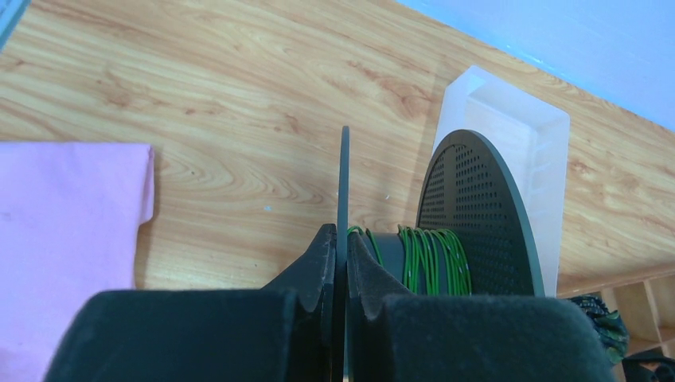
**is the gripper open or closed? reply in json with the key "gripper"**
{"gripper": "closed"}

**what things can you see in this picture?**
there's a dark spool wound with green wire, a white bin, a pinkish-purple cloth, part of a wooden box with something dark and crumpled by it, and the black gripper.

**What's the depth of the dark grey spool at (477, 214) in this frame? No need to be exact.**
16 centimeters

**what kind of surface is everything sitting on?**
a light wood-grain surface

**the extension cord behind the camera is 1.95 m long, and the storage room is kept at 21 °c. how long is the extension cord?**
1.95 m

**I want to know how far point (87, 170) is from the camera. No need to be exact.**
30 centimeters

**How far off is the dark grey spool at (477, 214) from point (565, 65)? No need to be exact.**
55 centimeters

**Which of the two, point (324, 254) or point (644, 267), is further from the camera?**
point (644, 267)

